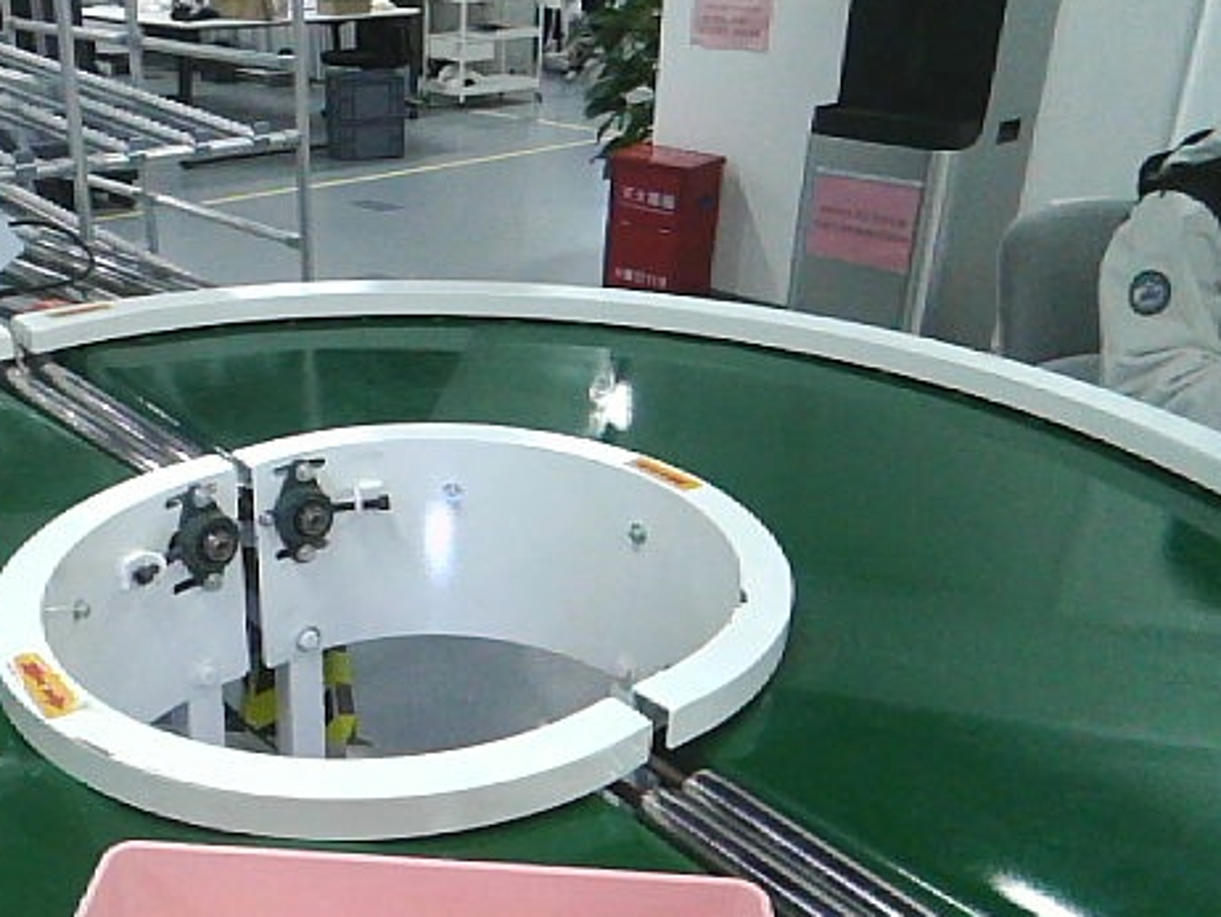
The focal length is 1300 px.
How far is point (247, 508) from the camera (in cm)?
124.7
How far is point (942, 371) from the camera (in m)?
1.538
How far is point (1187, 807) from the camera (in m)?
0.838
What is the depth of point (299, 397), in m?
1.525
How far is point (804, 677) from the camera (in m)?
0.975
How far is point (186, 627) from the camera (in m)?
1.244
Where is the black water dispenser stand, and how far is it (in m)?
(907, 188), 3.283 m
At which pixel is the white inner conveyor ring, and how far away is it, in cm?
(323, 630), 136.1 cm
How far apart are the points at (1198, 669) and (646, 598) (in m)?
0.460
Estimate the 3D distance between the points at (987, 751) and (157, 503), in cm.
71.5
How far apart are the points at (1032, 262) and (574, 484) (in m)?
1.209
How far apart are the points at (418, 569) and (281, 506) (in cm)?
17.4
